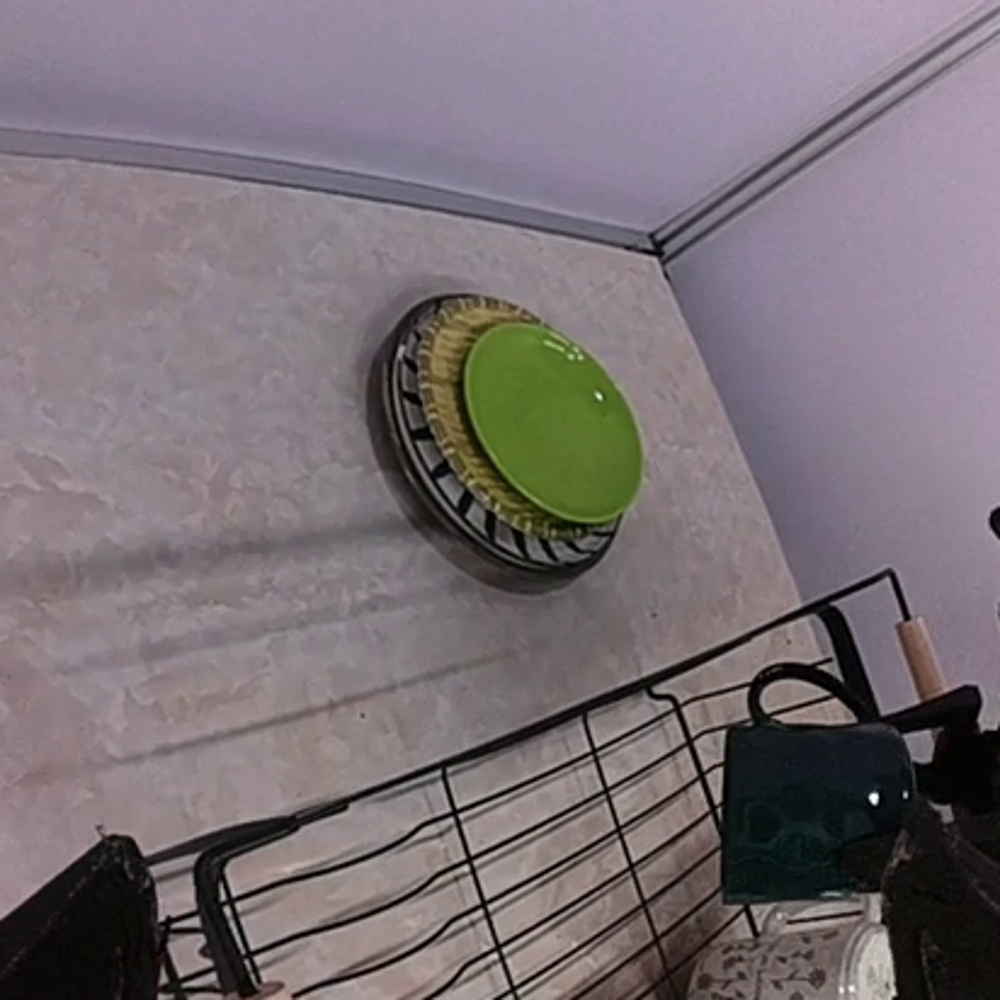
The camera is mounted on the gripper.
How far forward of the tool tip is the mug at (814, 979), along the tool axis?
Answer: About 0.169 meters.
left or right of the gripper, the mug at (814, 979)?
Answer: Right!
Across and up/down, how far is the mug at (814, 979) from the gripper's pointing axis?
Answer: 0.172 meters to the right and 0.351 meters down.
